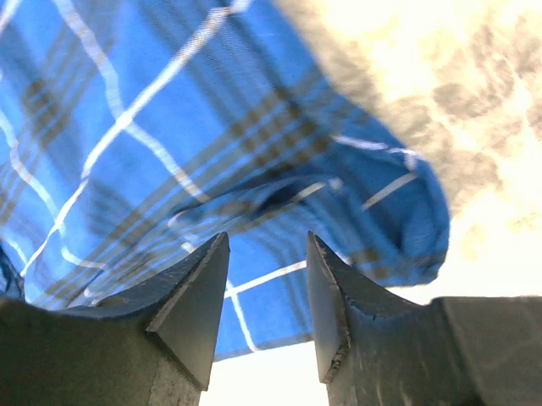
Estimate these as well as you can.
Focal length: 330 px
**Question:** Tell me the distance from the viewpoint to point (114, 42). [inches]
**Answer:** 6.4 inches

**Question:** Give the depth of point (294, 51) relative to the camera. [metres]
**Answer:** 0.128 metres

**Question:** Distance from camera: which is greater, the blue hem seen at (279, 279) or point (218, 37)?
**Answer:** the blue hem seen at (279, 279)

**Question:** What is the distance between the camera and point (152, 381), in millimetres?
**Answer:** 67 millimetres

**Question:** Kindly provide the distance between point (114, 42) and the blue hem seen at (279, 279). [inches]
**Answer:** 6.0 inches

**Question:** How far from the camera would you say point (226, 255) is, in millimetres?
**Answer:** 148 millimetres

